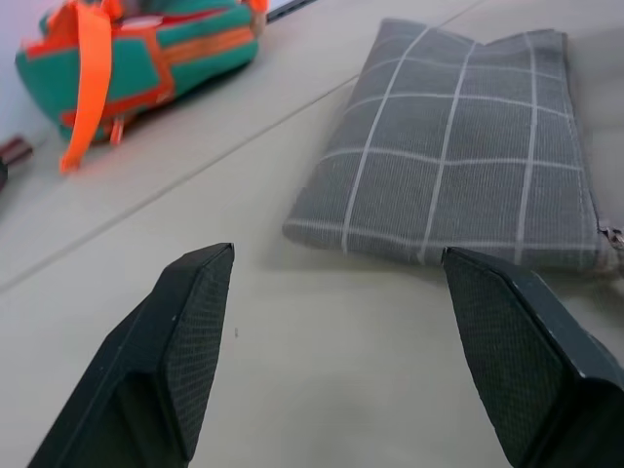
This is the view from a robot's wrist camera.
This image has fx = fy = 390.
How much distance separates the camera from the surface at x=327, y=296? 16.2 centimetres
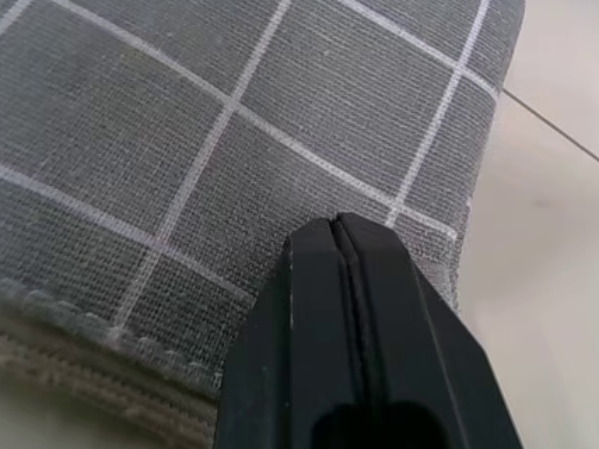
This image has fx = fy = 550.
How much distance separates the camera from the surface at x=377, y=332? 6.2 centimetres
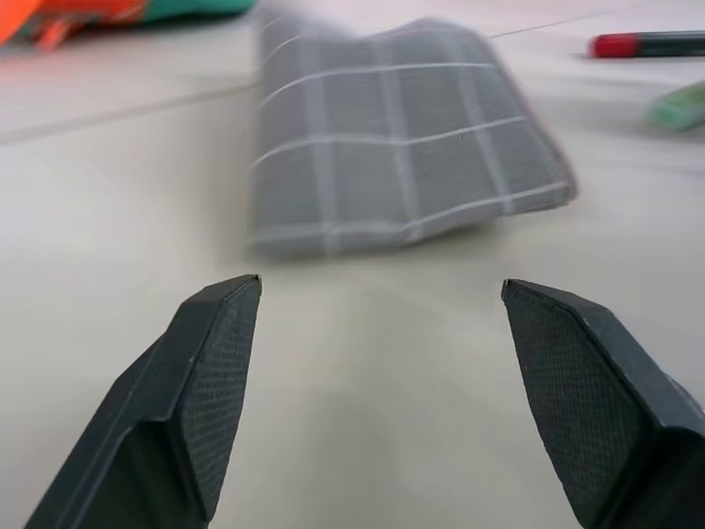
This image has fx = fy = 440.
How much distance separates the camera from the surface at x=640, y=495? 6.0 centimetres
